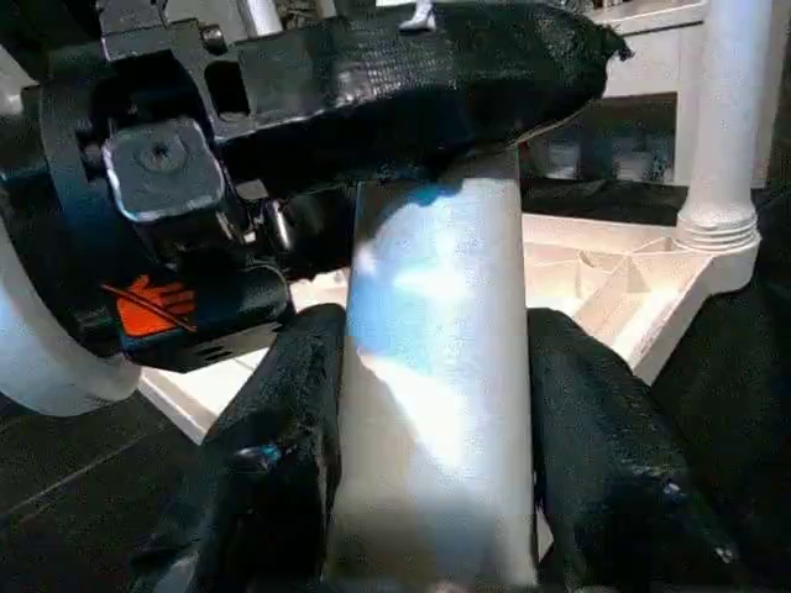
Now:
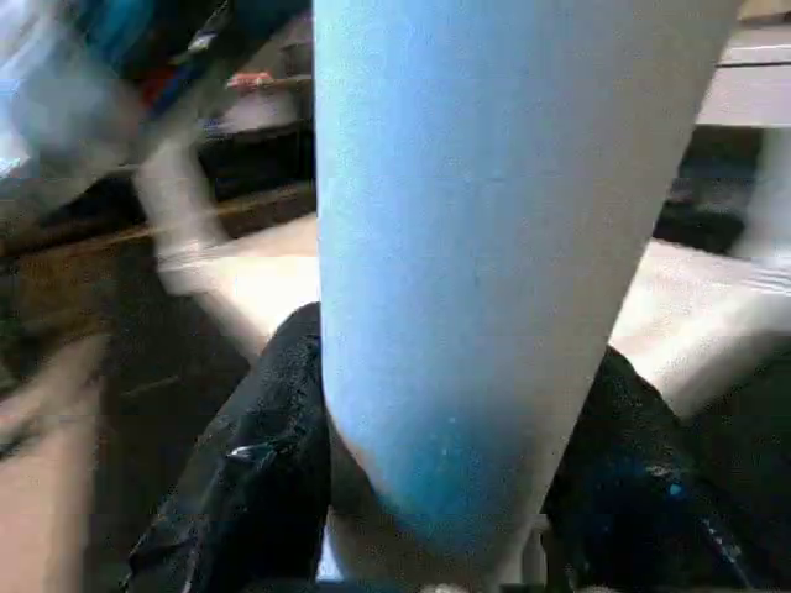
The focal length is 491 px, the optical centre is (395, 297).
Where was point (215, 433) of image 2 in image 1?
on the gripper
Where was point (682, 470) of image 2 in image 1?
on the gripper
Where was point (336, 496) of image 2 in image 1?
on the gripper
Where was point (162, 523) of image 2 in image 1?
on the gripper
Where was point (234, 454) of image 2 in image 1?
on the gripper
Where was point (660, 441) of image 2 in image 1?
on the gripper
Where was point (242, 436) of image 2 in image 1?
on the gripper
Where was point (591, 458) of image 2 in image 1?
on the gripper
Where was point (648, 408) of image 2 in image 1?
on the gripper
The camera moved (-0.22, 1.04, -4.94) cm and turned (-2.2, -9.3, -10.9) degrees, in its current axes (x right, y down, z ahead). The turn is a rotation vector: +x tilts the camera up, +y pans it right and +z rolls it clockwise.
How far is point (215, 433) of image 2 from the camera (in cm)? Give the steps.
In image 1: it moves with the camera, so can't triangulate
Depth ≈ 6.8 cm
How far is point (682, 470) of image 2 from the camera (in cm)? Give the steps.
In image 1: it moves with the camera, so can't triangulate
Depth ≈ 6.3 cm
